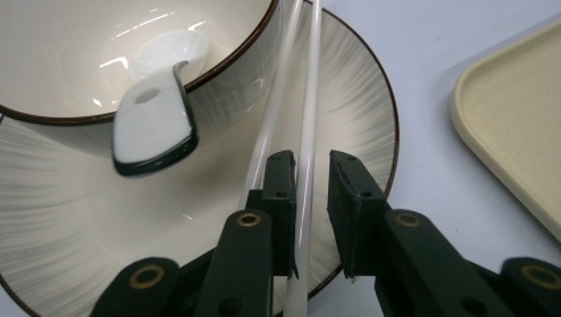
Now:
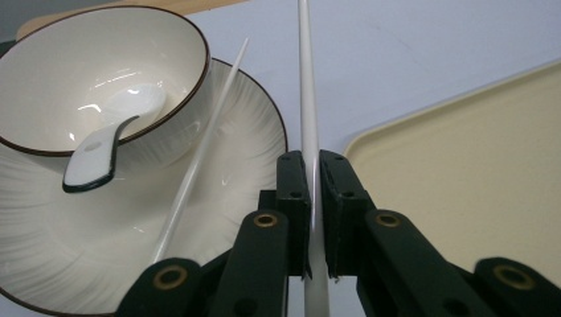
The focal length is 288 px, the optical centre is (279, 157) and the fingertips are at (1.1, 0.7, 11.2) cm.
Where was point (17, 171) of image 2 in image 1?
[36, 158]
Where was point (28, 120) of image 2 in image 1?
[36, 82]
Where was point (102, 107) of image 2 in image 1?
[130, 61]
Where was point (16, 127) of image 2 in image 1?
[22, 91]
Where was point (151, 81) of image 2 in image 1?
[188, 23]
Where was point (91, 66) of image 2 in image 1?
[109, 6]
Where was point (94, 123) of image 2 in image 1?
[122, 82]
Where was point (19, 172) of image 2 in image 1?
[38, 159]
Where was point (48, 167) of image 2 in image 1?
[74, 144]
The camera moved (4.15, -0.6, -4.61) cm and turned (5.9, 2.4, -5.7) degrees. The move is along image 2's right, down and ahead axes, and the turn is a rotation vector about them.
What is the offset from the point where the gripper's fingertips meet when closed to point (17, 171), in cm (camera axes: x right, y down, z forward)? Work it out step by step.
Match in image 1: (36, 158)
Lens distortion: small
Without the rotation = (36, 158) rotated by (-5.9, -2.4, 5.7) degrees = (14, 163)
Parallax in y = 163 - 171 = -8 px, too small to triangulate
Depth ≈ 18.0 cm
Right of the camera ≈ -16.6 cm
Down from the camera ≈ 0.8 cm
Offset = (right, down, depth) - fingertips = (-16.6, 0.8, 18.0) - (1.1, 0.7, 11.2) = (-17.7, 0.1, 6.8) cm
Is that point where the fingertips would close? no
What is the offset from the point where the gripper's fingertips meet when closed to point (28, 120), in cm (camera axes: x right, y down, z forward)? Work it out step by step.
Match in image 1: (36, 82)
Lens distortion: small
Without the rotation = (36, 82) rotated by (-5.9, -2.4, 5.7) degrees = (29, 86)
Parallax in y = 86 - 120 = -34 px
Pixels from centre = 86 - 157 = -71 px
Depth = (focal length * move down - pixels from centre * move ahead) / parallax = (288 * (-0.6) - (-71) * (-4.61)) / (-34) = (-172.8 - 327.31) / (-34) = -500.11 / (-34) = 14.7 cm
Right of the camera ≈ -13.0 cm
Down from the camera ≈ -1.9 cm
Offset = (right, down, depth) - fingertips = (-13.0, -1.9, 14.7) - (1.1, 0.7, 11.2) = (-14.1, -2.6, 3.5) cm
Is that point where the fingertips would close? no
